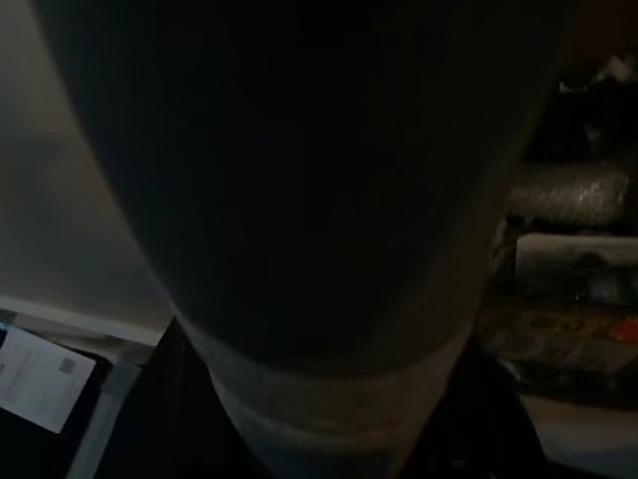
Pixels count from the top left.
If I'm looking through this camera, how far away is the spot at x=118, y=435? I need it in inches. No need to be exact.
3
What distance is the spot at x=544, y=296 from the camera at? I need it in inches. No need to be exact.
23
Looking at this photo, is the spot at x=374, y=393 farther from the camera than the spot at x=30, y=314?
nope
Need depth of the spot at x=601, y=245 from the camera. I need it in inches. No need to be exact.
23
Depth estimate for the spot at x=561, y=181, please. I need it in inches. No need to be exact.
24
